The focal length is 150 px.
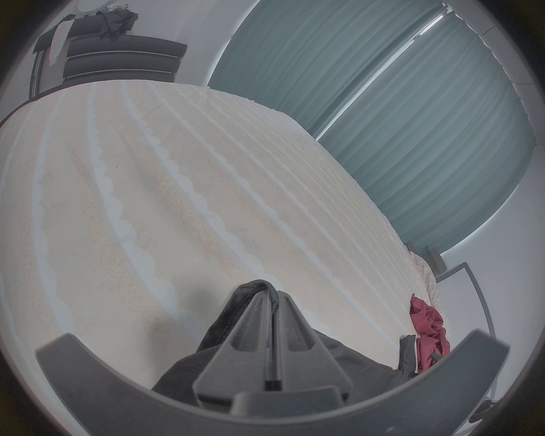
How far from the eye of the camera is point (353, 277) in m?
0.23

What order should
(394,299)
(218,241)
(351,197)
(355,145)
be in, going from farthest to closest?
(355,145) → (351,197) → (394,299) → (218,241)

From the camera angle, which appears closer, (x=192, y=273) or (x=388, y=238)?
(x=192, y=273)

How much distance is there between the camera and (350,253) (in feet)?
0.91

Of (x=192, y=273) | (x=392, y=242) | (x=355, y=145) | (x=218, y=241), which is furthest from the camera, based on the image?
(x=355, y=145)

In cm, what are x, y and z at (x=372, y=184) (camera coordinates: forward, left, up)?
(117.7, -92.6, 30.1)

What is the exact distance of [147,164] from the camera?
0.13m

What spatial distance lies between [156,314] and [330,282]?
0.669 feet

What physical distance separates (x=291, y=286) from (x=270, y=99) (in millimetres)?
1711

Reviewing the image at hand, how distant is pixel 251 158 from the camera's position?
267 mm

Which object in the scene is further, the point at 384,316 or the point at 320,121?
the point at 320,121

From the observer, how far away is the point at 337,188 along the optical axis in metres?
0.50

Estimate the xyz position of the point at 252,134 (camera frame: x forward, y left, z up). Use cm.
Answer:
(34.6, 4.8, 21.3)

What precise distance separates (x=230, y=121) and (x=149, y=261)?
1.186 feet

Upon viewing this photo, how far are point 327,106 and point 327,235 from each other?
136.4cm

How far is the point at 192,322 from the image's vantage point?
0.08m

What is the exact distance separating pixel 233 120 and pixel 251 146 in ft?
0.40

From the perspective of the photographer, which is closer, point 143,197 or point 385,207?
point 143,197

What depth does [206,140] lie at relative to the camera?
219 mm

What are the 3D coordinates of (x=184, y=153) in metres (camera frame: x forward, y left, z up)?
(0.173, 0.118, 0.088)

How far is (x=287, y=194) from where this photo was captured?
26.2 cm

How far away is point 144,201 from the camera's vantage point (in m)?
0.11

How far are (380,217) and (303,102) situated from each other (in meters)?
1.20
